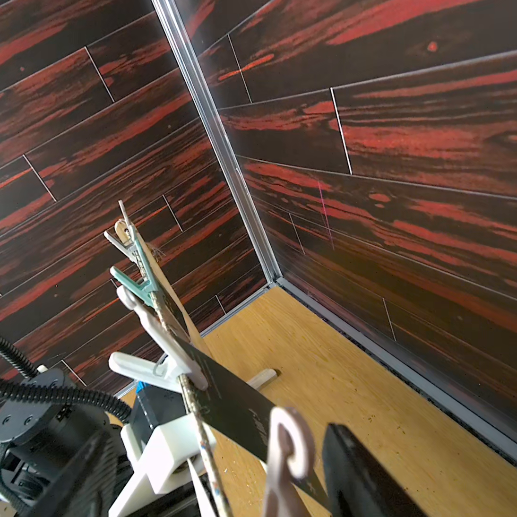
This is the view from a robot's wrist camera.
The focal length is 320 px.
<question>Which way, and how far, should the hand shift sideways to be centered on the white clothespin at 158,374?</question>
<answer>33 millimeters left</answer>
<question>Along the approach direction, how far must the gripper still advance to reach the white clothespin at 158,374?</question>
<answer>Around 77 millimeters</answer>
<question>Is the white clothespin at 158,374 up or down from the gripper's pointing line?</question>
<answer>Down</answer>
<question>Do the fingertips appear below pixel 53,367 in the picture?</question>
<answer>Yes</answer>
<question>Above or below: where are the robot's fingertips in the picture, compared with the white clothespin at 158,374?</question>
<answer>Below</answer>
